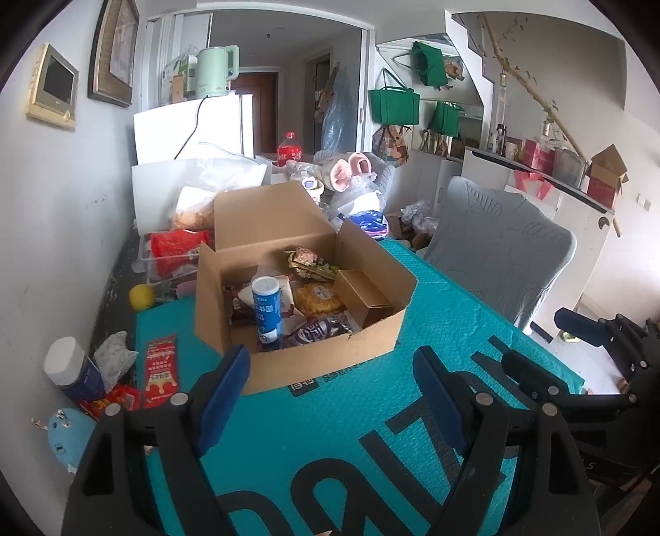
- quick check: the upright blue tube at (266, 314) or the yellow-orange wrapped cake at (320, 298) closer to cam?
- the upright blue tube
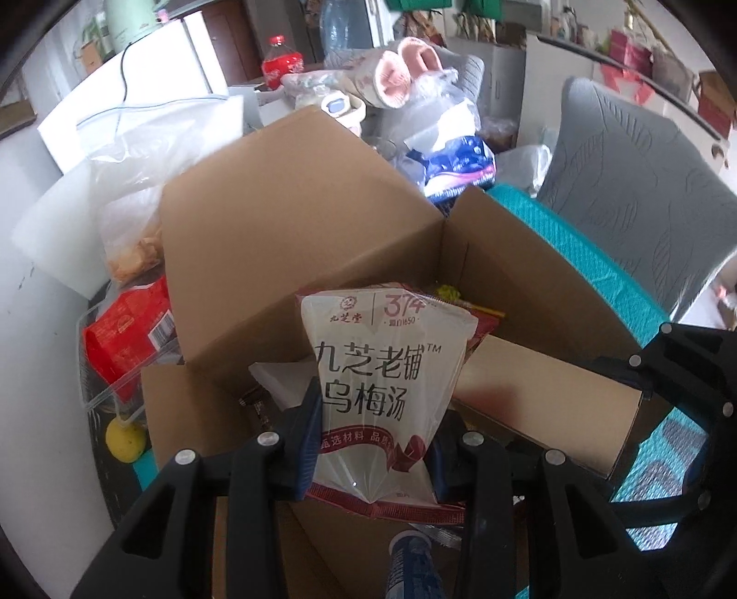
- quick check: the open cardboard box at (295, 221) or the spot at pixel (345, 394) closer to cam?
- the spot at pixel (345, 394)
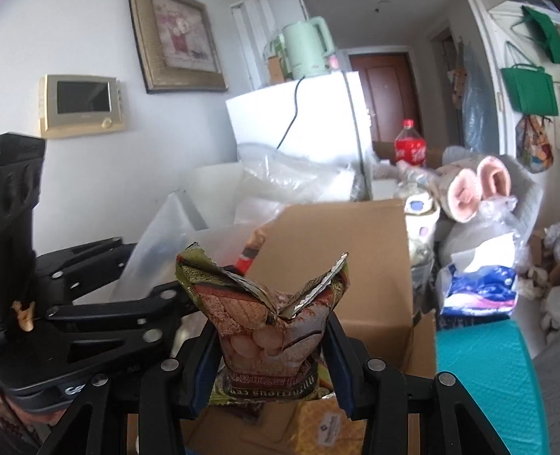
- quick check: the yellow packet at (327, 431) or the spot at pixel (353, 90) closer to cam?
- the yellow packet at (327, 431)
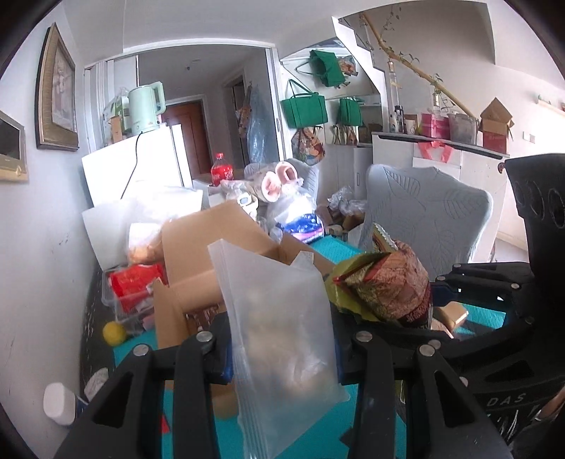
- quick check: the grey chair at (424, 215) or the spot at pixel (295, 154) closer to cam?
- the grey chair at (424, 215)
